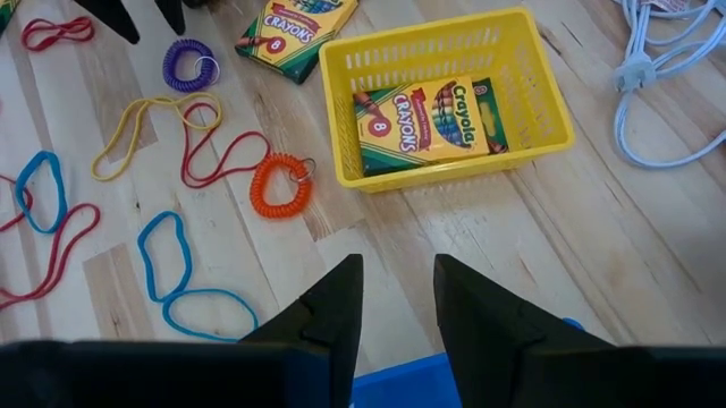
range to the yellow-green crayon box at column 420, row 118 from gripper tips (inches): 8.1
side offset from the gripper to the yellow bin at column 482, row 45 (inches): right 3.2
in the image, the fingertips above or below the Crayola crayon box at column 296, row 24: below
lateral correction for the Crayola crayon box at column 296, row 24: left
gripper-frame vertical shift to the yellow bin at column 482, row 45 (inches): up 2.8
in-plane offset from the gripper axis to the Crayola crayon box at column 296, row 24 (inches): left 2.8 / up 3.7
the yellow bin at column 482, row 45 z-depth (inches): 11.1
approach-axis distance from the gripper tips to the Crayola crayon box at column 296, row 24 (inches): 10.6
